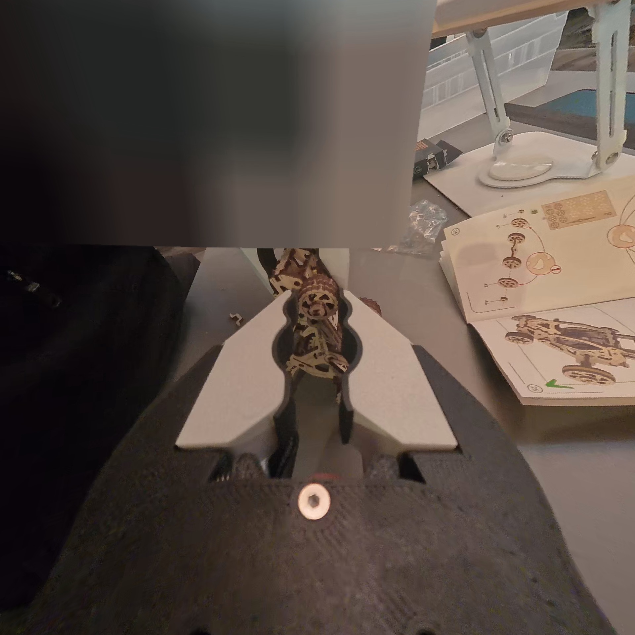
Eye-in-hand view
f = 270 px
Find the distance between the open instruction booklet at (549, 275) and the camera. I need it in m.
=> 0.199
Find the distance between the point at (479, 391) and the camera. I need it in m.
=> 0.177
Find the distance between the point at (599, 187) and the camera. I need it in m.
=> 0.199
